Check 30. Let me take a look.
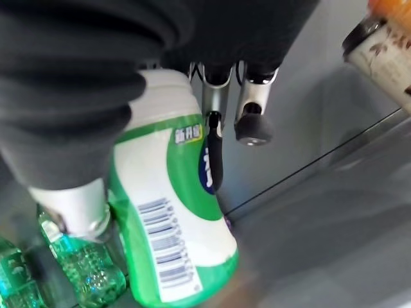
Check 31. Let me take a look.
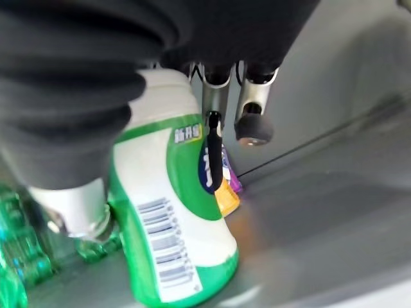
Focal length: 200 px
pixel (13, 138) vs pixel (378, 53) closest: Pixel (13, 138).
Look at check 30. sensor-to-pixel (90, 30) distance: 0.041 metres.
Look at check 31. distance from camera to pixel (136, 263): 0.080 metres.
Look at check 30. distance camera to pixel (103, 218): 0.078 metres.
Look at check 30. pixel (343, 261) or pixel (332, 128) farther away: Pixel (332, 128).
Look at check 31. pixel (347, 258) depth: 0.069 metres.
